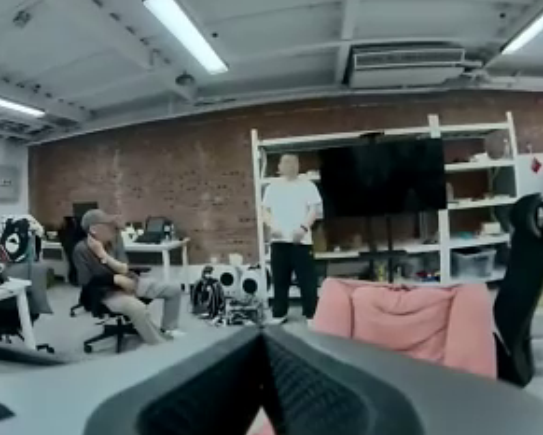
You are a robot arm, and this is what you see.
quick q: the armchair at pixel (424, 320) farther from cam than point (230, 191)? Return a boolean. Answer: false
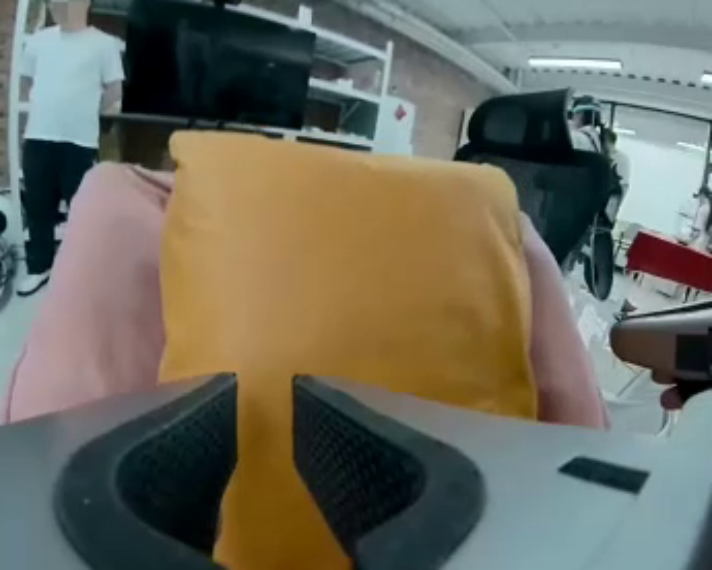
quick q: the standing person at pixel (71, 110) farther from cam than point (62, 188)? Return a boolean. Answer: false
